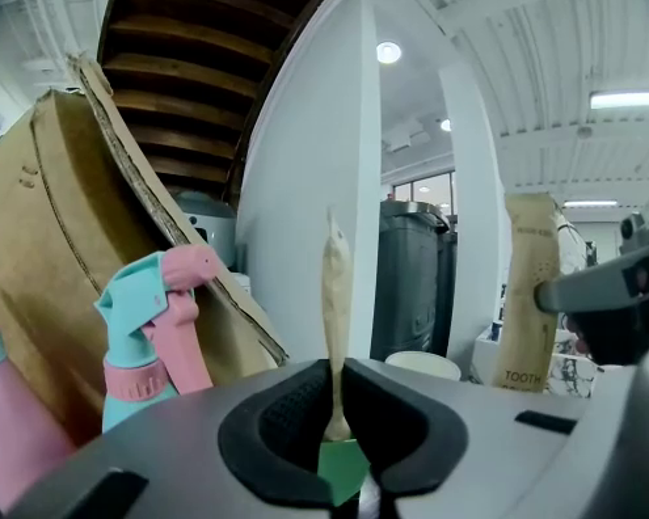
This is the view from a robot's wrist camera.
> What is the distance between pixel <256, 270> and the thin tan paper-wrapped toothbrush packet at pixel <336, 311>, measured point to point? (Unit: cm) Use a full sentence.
The Euclidean distance from pixel <256, 270> to the thin tan paper-wrapped toothbrush packet at pixel <336, 311> measures 127.1 cm.
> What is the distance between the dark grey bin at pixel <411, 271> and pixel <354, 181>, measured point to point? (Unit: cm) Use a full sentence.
The Euclidean distance from the dark grey bin at pixel <411, 271> to pixel <354, 181> measures 44.3 cm.
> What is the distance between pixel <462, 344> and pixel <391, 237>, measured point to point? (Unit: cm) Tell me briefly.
The Euclidean distance from pixel <462, 344> to pixel <391, 237> measures 80.5 cm.
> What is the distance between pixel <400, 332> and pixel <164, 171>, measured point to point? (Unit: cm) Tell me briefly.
The Euclidean distance from pixel <400, 332> to pixel <164, 171> measures 209.6 cm.
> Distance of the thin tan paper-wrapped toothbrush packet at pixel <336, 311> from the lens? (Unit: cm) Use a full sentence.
Along the camera's viewing axis, the thin tan paper-wrapped toothbrush packet at pixel <336, 311> is 9.8 cm out.
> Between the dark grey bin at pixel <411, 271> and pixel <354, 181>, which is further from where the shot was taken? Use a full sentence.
Ranking pixel <354, 181> and the dark grey bin at pixel <411, 271> by depth, the farther comes out as the dark grey bin at pixel <411, 271>.
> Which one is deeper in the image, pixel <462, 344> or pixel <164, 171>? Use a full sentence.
Of pixel <164, 171> and pixel <462, 344>, the one with the larger depth is pixel <164, 171>.
